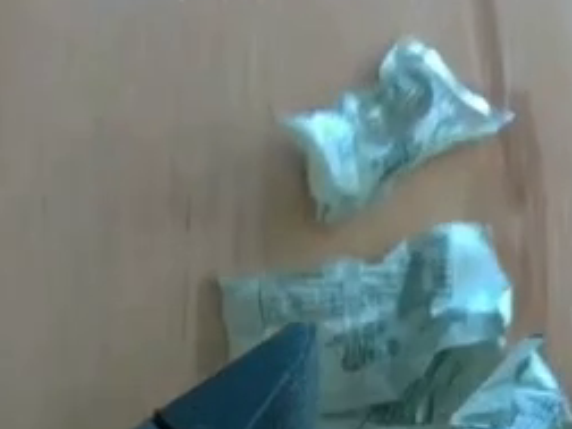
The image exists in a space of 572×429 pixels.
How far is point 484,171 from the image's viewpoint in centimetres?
16.5

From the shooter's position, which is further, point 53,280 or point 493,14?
point 493,14

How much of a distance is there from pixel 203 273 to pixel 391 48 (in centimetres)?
7.1

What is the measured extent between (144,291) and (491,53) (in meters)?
0.102

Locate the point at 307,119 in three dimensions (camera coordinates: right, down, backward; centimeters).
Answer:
(0.5, -1.9, -14.8)

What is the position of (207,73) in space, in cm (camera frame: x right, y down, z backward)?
(-1.5, -2.9, -15.9)

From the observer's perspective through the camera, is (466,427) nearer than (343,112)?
Yes

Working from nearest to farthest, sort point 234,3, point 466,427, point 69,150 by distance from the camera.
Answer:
point 466,427 → point 69,150 → point 234,3

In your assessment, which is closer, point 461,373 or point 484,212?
point 461,373

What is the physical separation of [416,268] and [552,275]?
38 mm

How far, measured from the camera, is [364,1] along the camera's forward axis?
177 millimetres

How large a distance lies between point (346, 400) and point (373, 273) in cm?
2.5

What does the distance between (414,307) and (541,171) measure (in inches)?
2.21

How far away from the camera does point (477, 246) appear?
0.148 meters

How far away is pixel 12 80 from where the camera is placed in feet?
0.489

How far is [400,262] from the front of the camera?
0.144 metres

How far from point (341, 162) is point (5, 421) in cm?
7.4

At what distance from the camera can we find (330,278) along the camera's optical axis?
0.142 meters

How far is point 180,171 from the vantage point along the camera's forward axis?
0.489ft

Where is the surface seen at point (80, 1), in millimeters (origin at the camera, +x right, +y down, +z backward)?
(-40, -43, -159)

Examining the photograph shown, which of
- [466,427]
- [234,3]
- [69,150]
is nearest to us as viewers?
[466,427]

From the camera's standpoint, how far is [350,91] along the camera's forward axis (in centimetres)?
16.6

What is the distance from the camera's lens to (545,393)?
0.133 meters
